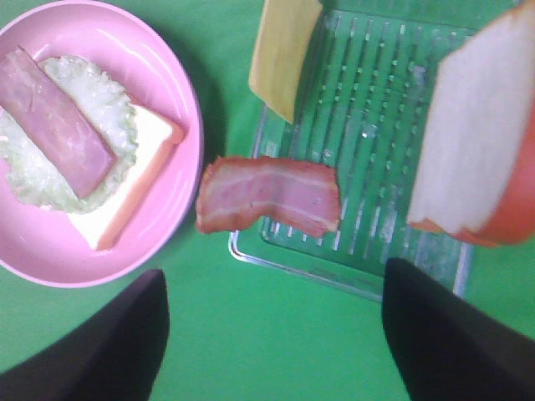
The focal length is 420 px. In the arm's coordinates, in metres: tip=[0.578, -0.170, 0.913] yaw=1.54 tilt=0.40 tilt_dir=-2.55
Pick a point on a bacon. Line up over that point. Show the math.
Bacon: at (296, 192)
Spot straight below the gripper: (319, 224)
Error right in the picture ~ -0.017 m
Error up in the picture ~ 0.020 m
Picture right, in the arm's axes = (cos(yaw), sin(yaw)) = (cos(1.54), sin(1.54)) = (0.031, 1.000)
Picture up, in the arm's axes = (-sin(yaw), cos(yaw)) = (-1.000, 0.031)
Move = error right * picture right + error up * picture up = -0.017 * (0.031, 1.000) + 0.020 * (-1.000, 0.031) = (-0.021, -0.016) m
Target = tip + move = (0.578, -0.170) + (-0.021, -0.016) = (0.557, -0.186) m
Length of the move = sqrt((-0.021)**2 + (-0.016)**2) = 0.026 m
Already lined up (within 0.02 m)? 0.026 >= 0.02, so no
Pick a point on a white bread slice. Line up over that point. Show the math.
White bread slice: at (101, 225)
Spot straight below the gripper: (319, 224)
Error right in the picture ~ -0.159 m
Error up in the picture ~ -0.007 m
Picture right, in the arm's axes = (cos(yaw), sin(yaw)) = (cos(1.54), sin(1.54)) = (0.031, 1.000)
Picture up, in the arm's axes = (-sin(yaw), cos(yaw)) = (-1.000, 0.031)
Move = error right * picture right + error up * picture up = -0.159 * (0.031, 1.000) + (-0.007) * (-1.000, 0.031) = (0.002, -0.159) m
Target = tip + move = (0.578, -0.170) + (0.002, -0.159) = (0.580, -0.329) m
Length of the move = sqrt(0.002**2 + (-0.159)**2) = 0.159 m
Already lined up (within 0.02 m)? 0.159 >= 0.02, so no
